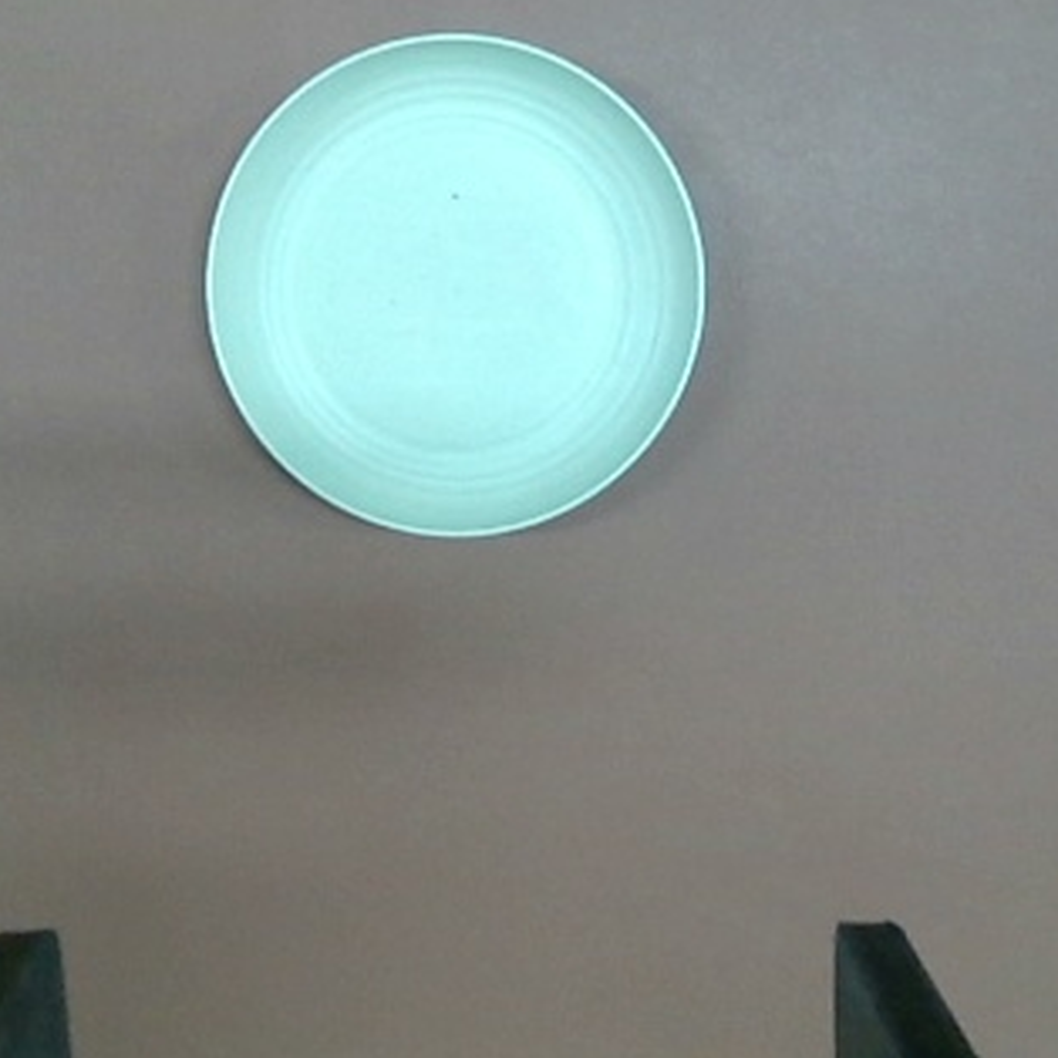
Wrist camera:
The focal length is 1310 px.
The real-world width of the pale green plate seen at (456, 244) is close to 8.9 inches.
